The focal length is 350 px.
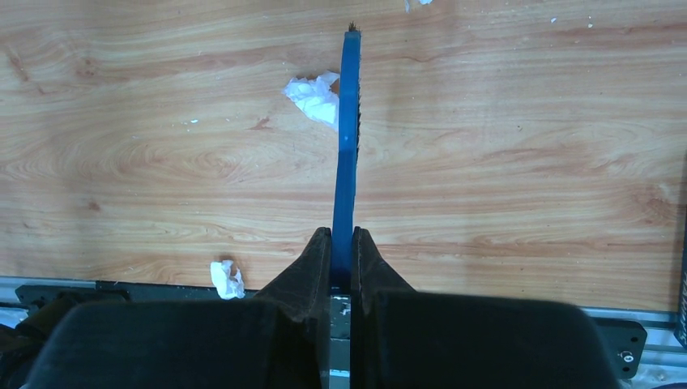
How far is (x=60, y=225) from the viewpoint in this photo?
0.46m

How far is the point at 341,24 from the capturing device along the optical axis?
291 millimetres

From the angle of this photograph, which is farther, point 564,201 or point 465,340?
point 564,201

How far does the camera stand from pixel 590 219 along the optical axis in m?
0.31

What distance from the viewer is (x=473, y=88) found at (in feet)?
0.95

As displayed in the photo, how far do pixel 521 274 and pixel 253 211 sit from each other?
0.29m

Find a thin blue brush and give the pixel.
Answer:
(348, 121)

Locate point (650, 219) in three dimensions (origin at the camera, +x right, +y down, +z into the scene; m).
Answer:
(0.272, 0.023, 0.301)

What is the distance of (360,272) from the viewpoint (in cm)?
9.3

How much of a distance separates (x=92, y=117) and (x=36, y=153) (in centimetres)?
10.9

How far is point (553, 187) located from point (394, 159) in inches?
5.62

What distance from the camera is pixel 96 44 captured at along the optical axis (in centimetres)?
34.4

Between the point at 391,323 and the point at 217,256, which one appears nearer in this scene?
the point at 391,323

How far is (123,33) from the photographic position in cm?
33.4

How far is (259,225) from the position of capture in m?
0.39

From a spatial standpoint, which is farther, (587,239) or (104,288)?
(104,288)

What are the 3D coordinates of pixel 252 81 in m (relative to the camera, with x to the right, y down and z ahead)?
(-0.082, -0.105, 0.326)

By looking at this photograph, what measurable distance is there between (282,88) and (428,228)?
0.20 metres
